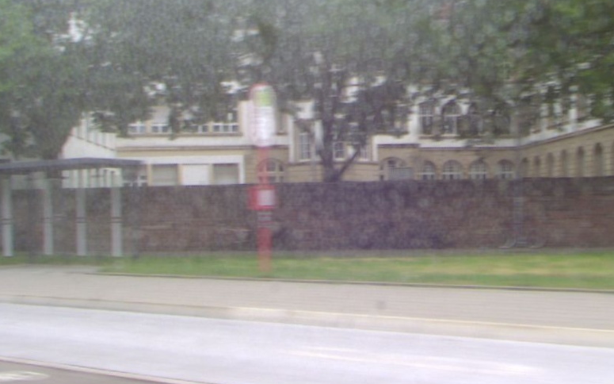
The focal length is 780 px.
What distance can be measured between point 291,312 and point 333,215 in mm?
16338

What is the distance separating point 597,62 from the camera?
22107 millimetres

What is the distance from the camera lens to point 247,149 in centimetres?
5930

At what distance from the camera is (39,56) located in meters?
25.8

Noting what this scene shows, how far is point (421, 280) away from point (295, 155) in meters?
44.3

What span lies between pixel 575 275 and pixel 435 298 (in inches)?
126

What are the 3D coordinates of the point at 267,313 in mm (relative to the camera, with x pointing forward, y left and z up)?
(11065, 547, -1668)

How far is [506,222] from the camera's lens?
85.4ft

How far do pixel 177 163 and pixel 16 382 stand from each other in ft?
170

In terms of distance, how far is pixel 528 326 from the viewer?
8.92m

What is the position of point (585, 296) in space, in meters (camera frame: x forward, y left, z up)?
(10.99, -4.05, -1.45)

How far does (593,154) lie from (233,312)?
4210 cm

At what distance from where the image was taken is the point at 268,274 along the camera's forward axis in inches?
584

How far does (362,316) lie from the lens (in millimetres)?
10168

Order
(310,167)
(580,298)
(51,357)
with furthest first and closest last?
(310,167), (580,298), (51,357)

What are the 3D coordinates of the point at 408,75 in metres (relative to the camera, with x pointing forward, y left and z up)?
(21.00, -2.76, 3.00)

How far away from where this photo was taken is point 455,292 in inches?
477

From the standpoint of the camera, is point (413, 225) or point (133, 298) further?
point (413, 225)

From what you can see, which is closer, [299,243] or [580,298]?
[580,298]

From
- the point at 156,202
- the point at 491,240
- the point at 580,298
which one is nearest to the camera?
the point at 580,298

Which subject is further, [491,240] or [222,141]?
[222,141]

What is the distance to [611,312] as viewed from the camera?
9525mm

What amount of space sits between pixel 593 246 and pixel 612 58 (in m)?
7.28
